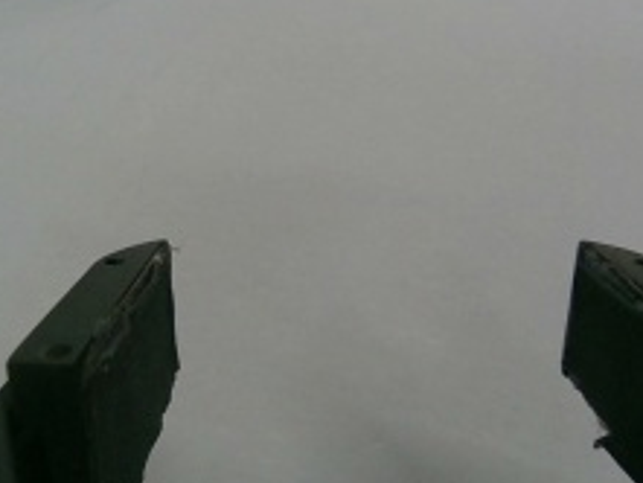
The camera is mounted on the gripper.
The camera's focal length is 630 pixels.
Prompt: Would you say the spot at column 91, row 391 or the spot at column 429, row 437 is farther from the camera?
Response: The spot at column 429, row 437

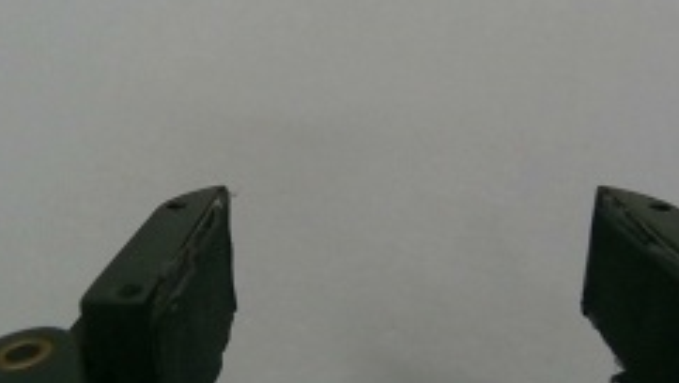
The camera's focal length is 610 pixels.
Prompt: Would you say the spot at column 184, row 60 or the spot at column 435, row 271 is farther from the camera?
Response: The spot at column 184, row 60

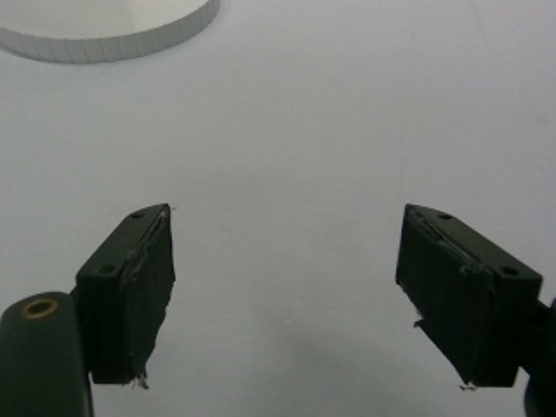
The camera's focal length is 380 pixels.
Prompt: Would you say the spot at column 301, row 315 or the spot at column 330, row 181 is farther from the camera?
Response: The spot at column 330, row 181

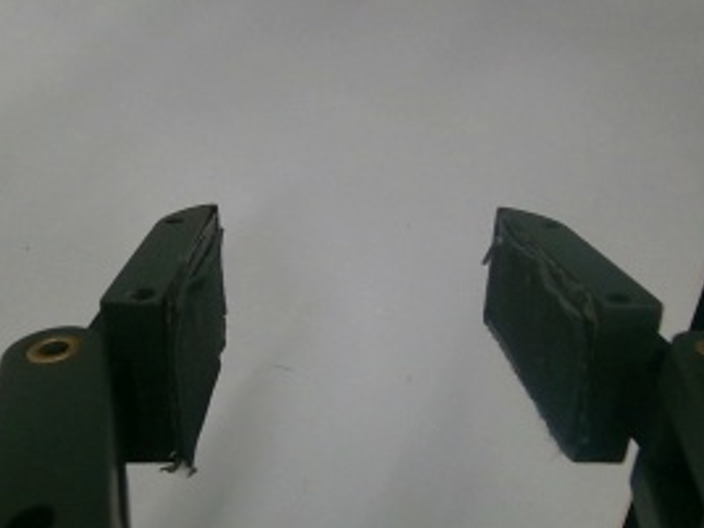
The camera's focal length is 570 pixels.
Prompt: Would you say the spot at column 566, row 397 or the spot at column 172, row 169 is farther from the camera?
Response: The spot at column 172, row 169

